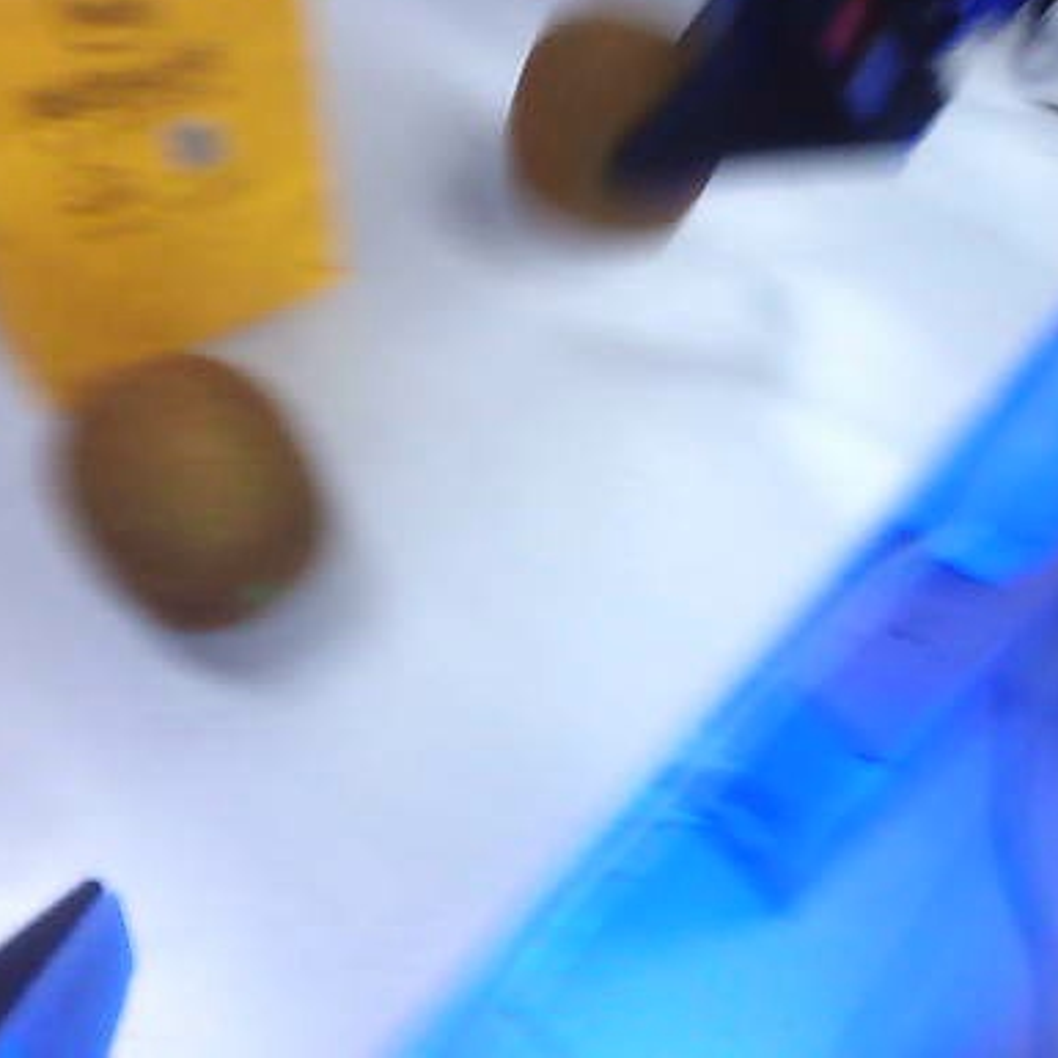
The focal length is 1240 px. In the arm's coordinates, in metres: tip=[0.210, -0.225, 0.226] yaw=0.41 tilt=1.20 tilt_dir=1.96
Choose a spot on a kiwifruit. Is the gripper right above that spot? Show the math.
Kiwifruit: pixel (190, 487)
Going straight down, the gripper lands: below the image
Error right in the image ≈ -0.105 m
Error up in the image ≈ 0.137 m
Image right, in the arm's axes = (cos(yaw), sin(yaw)) = (cos(0.41), sin(0.41)) = (0.917, 0.399)
Image up, in the arm's axes = (-sin(yaw), cos(yaw)) = (-0.399, 0.917)
Move = error right * image right + error up * image up = -0.105 * (0.917, 0.399) + 0.137 * (-0.399, 0.917) = (-0.151, 0.084) m
Target = tip + move = (0.210, -0.225) + (-0.151, 0.084) = (0.059, -0.141) m
Length of the move = sqrt((-0.151)^2 + 0.084^2) = 0.173 m
Lined up (within 0.02 m)? 0.173 >= 0.02, so no
